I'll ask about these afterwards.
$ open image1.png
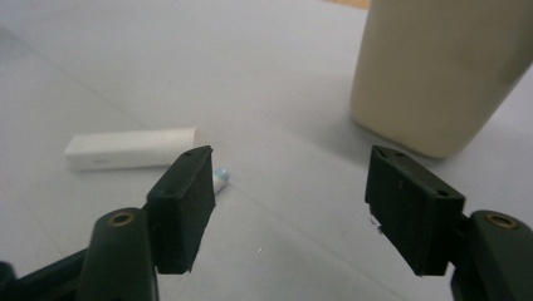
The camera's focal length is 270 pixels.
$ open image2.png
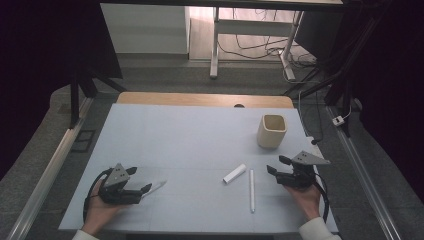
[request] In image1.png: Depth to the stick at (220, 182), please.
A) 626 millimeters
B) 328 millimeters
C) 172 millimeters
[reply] C
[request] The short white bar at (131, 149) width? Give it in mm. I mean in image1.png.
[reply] 25 millimeters.
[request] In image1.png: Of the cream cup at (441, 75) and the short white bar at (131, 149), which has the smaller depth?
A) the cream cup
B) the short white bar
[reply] A
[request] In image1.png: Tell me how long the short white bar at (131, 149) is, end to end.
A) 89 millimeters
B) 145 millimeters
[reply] A
